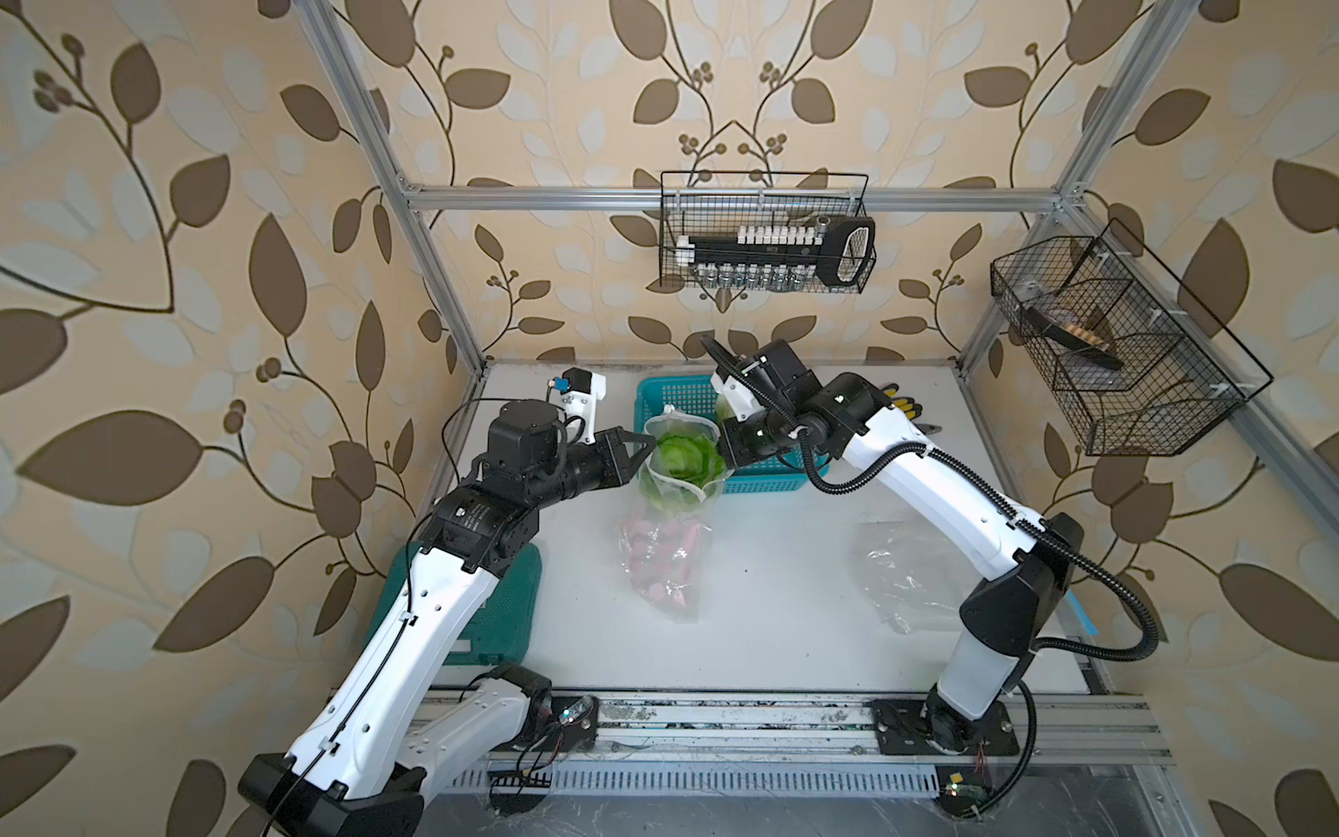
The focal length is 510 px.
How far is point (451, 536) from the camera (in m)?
0.464
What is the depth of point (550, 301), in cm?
113.2
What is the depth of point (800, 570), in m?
0.891
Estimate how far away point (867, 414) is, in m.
0.523
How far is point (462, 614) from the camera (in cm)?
45.0
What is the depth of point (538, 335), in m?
1.207
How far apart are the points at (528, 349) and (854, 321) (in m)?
0.770
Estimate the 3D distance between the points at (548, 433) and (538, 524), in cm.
9.4
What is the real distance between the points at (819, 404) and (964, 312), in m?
0.818
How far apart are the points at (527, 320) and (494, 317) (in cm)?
7.3
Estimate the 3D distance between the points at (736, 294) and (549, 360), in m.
0.491
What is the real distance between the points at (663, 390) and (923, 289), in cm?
59.8
